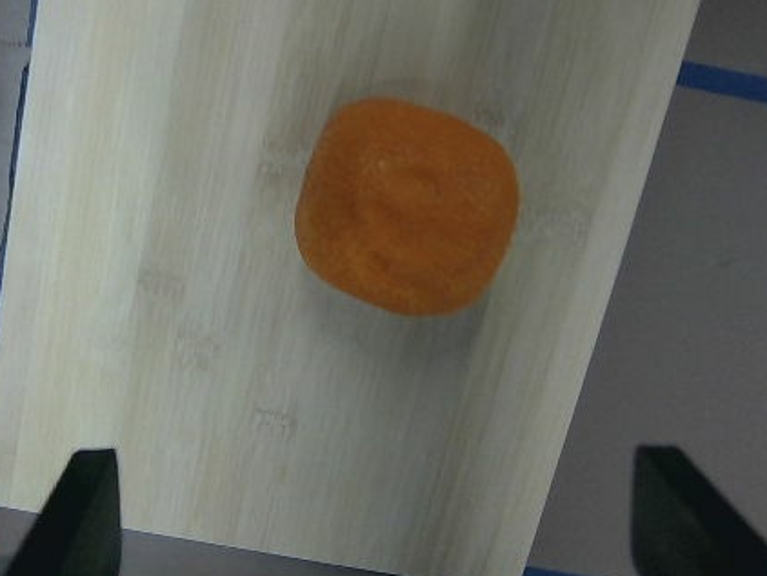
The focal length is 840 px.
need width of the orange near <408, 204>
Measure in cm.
Somewhere near 6.9 cm.
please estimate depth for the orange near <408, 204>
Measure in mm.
Close to 262 mm.
